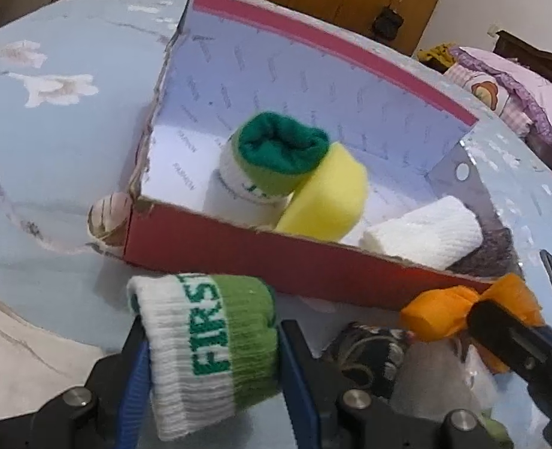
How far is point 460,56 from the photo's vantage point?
1.471 m

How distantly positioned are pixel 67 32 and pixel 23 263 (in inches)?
12.83

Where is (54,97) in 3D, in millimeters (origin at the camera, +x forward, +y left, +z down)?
(215, 153, -93)

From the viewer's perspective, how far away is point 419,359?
162 mm

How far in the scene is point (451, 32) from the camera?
2.448 m

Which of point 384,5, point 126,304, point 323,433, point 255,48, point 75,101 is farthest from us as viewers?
point 384,5

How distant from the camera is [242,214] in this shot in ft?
0.706

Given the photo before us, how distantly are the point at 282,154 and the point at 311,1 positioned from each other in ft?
9.466

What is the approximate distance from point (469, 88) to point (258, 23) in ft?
4.995

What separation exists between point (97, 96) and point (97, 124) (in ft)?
0.121

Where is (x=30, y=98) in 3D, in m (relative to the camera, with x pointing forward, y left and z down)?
(0.206, 0.170, -0.093)

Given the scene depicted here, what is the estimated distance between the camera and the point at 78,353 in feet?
0.408

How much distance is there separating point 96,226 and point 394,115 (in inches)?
10.26

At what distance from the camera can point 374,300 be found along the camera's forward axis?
209 mm

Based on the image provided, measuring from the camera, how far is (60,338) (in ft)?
0.406

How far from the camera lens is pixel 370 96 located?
292mm

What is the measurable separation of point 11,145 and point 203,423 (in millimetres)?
185

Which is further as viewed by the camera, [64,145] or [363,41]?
[363,41]

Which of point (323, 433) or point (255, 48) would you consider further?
point (255, 48)

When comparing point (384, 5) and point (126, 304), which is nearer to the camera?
point (126, 304)

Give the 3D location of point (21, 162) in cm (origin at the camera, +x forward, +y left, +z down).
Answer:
(16.6, 13.9, -3.6)

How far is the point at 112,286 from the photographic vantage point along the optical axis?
6.00 inches

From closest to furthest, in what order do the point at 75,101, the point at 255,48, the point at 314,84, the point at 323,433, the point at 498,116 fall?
the point at 323,433, the point at 75,101, the point at 255,48, the point at 314,84, the point at 498,116
